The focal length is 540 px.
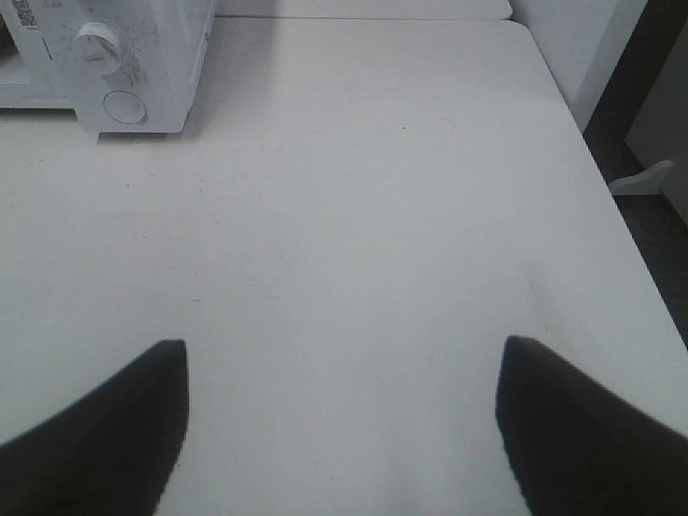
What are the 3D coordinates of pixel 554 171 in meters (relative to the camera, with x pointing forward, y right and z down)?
(0.516, 0.201, -0.063)

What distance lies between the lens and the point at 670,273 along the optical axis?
1.280 meters

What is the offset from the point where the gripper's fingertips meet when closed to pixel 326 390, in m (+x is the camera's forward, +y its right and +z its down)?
(0.244, -0.012, 0.073)

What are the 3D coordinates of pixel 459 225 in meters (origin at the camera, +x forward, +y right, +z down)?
(0.467, 0.101, -0.010)

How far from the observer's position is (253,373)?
371 millimetres

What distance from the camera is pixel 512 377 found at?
11.3 cm

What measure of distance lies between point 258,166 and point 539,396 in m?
0.435

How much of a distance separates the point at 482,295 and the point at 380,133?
20.9cm

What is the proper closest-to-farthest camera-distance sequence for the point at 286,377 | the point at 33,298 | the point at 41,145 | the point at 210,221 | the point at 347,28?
the point at 286,377, the point at 33,298, the point at 210,221, the point at 41,145, the point at 347,28

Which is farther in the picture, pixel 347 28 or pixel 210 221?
pixel 347 28

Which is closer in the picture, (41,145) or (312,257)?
(312,257)

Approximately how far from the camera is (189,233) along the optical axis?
0.452 m

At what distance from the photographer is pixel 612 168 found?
150.7 centimetres

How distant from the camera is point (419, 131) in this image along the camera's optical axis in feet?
1.803

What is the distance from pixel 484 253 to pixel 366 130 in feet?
0.605

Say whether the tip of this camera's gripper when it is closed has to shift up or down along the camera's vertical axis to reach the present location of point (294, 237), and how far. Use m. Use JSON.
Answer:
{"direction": "up", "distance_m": 0.031}

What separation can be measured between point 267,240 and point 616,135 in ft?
4.808

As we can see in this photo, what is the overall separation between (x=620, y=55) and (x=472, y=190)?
224 millimetres

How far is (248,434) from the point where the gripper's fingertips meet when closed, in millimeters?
251

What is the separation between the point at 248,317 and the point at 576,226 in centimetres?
29.1

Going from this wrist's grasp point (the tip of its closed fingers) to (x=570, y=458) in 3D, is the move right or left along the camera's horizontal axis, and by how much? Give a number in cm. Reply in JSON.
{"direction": "right", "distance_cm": 3.7}

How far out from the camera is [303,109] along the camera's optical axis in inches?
22.36

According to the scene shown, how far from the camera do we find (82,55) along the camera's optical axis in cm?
42.6

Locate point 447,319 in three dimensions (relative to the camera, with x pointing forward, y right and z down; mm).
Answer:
(403, 78, 62)

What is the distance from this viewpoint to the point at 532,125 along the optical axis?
1.846 ft

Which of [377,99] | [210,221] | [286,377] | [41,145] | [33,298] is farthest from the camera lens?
[377,99]

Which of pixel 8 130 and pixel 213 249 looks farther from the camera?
pixel 8 130
